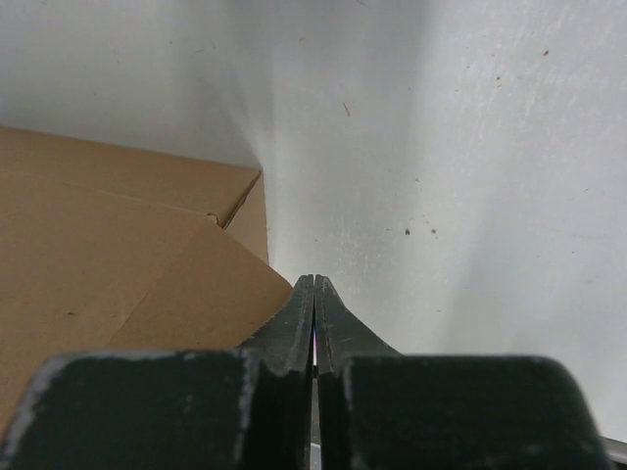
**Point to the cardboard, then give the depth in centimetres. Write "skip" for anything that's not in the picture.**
column 118, row 264, 13.5 cm

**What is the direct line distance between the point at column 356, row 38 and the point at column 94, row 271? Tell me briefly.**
13.1 cm or so.

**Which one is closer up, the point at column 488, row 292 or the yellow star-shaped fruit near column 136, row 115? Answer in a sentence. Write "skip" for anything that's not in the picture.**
skip

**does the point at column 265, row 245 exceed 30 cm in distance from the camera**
no

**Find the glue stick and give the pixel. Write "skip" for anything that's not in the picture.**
skip

